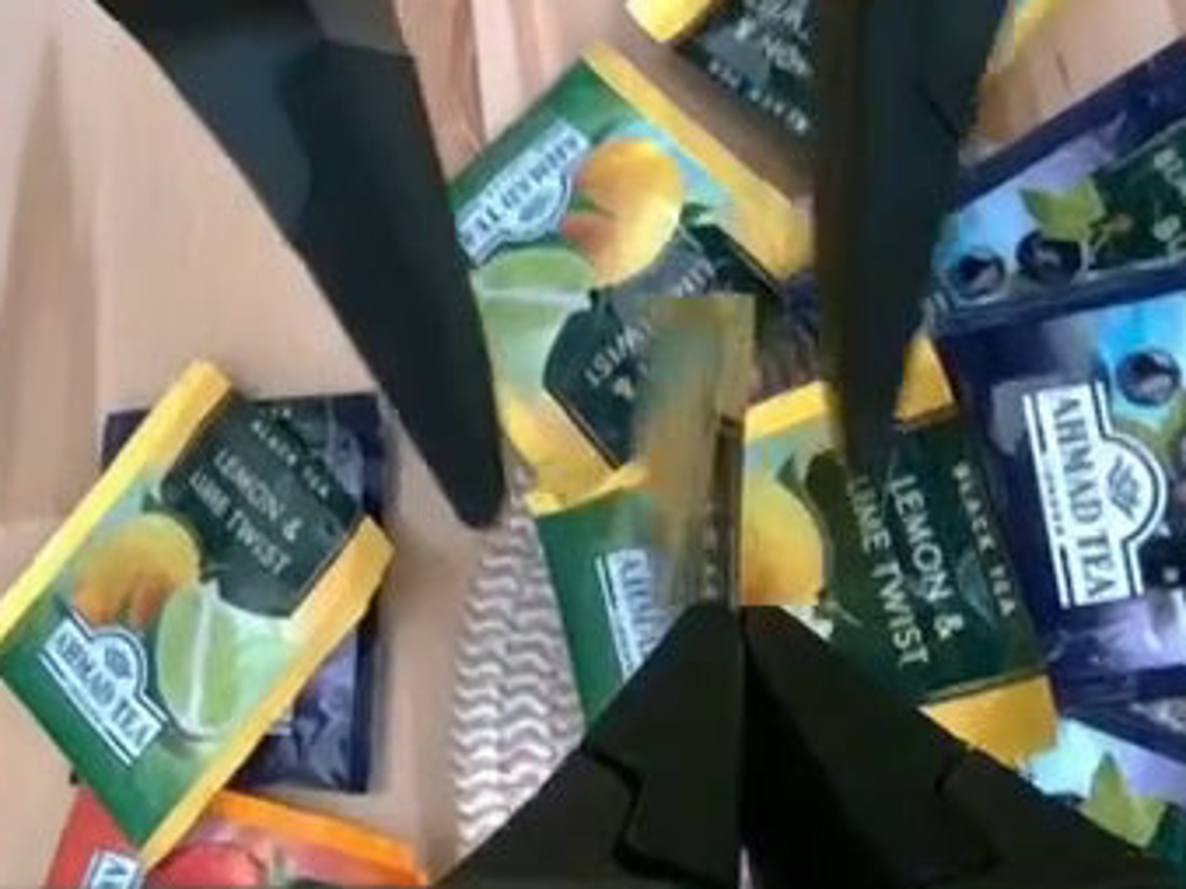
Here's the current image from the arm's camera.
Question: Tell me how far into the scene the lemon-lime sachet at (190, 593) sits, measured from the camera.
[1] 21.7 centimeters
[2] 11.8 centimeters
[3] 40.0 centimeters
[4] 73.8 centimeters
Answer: 1

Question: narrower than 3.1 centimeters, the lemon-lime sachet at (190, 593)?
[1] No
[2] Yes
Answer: 1

